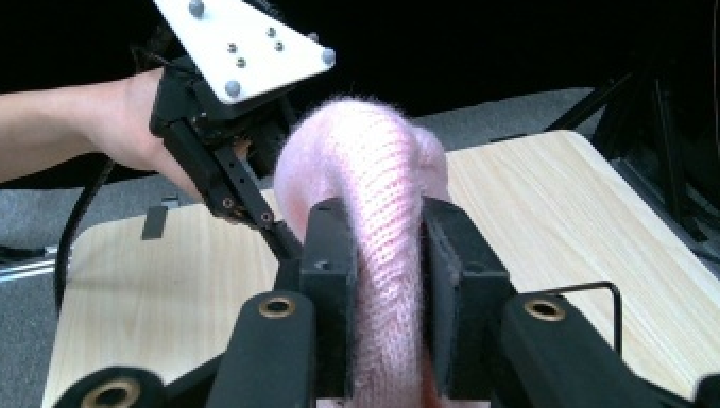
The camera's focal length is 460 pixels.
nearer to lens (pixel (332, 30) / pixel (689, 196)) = pixel (332, 30)
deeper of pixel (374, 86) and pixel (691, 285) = pixel (374, 86)
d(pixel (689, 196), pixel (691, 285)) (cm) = 111.4
